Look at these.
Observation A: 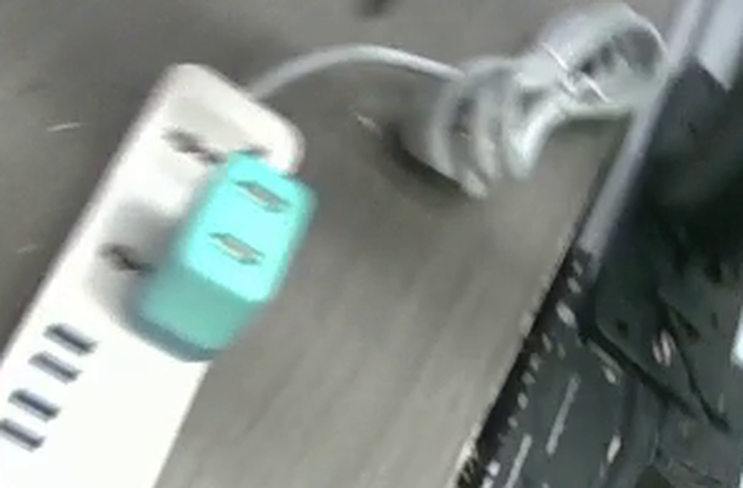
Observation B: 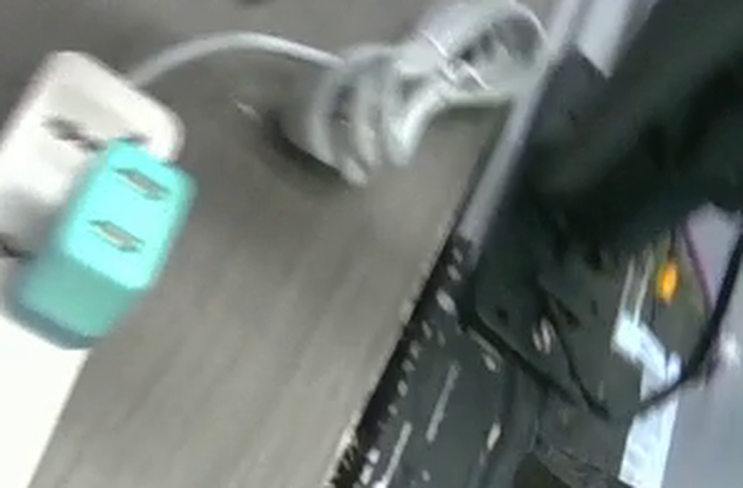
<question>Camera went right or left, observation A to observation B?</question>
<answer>Right</answer>
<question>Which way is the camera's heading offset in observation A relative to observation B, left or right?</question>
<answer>Left</answer>
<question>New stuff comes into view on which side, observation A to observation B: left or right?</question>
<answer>Right</answer>
